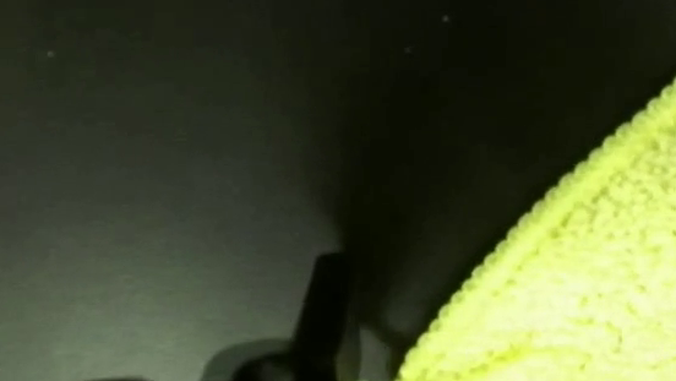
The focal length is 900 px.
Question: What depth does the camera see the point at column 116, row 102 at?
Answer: 0.168 m

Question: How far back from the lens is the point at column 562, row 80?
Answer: 0.155 m

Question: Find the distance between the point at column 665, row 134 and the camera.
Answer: 0.153 m

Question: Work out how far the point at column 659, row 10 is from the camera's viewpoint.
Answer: 0.149 m

